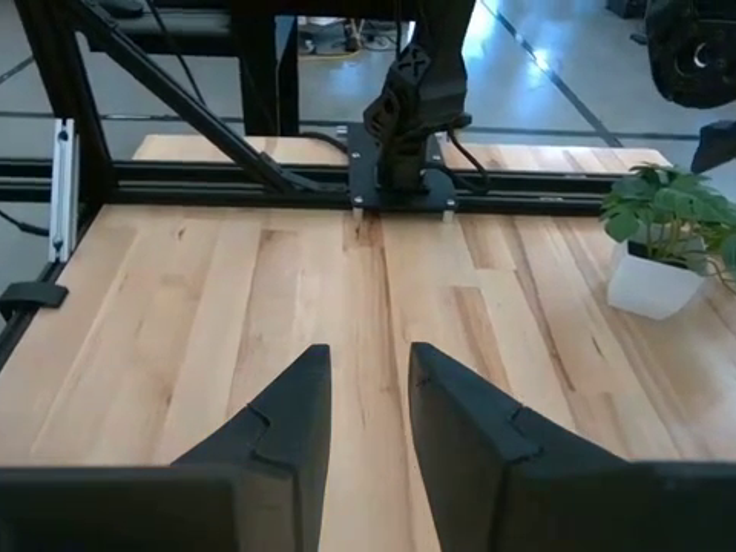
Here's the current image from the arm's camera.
The distance of the surface at <614, 442> from the surface at <686, 147> is about 288.6 cm.
The distance between the lens and the surface at <718, 51> is 27.9 cm.
The picture puts the surface at <614, 442> at a depth of 39.1 cm.
The real-world distance between the surface at <381, 466> and the surface at <264, 236> is approximately 29.0 cm.
The surface at <686, 147> lies at roughly 274.1 cm from the camera.
